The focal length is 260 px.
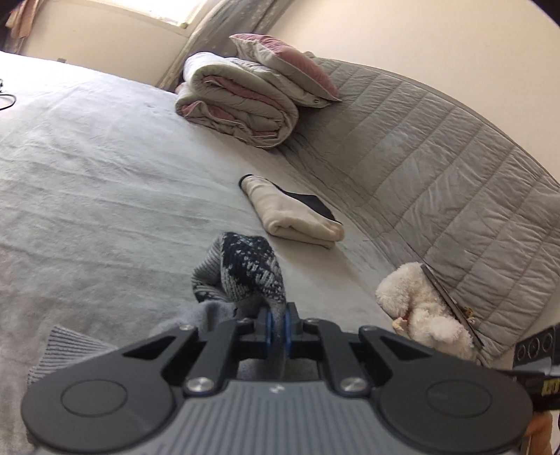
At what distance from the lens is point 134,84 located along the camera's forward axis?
96.3 centimetres

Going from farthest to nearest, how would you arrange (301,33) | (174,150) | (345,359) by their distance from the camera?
(301,33) → (174,150) → (345,359)

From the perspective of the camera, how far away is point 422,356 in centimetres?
7.0

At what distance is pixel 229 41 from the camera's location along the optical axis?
1.827 meters

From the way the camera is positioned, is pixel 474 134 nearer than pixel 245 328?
No

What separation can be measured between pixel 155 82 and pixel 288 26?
1283mm

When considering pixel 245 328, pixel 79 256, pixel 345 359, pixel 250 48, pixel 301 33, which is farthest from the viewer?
pixel 301 33

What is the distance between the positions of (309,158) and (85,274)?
1016 millimetres

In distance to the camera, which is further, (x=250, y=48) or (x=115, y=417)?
(x=250, y=48)

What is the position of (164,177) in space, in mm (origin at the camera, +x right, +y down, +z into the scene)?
(-205, -126, 437)

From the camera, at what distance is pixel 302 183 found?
35.76 inches

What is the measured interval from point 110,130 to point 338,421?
64.9 cm

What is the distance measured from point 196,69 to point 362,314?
37.72 inches

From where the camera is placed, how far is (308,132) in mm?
1122

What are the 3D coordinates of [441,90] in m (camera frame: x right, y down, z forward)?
(0.705, -0.663, 0.798)

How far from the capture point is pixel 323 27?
136.8 centimetres

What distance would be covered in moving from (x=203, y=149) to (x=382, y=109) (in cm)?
75.7

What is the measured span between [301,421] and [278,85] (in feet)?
3.704

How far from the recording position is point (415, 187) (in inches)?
30.06

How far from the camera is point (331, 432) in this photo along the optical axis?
0.044 metres

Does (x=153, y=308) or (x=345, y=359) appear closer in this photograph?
(x=345, y=359)

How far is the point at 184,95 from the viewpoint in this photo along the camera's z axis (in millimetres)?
869

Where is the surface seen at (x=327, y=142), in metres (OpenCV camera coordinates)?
(0.220, -0.445, 1.044)
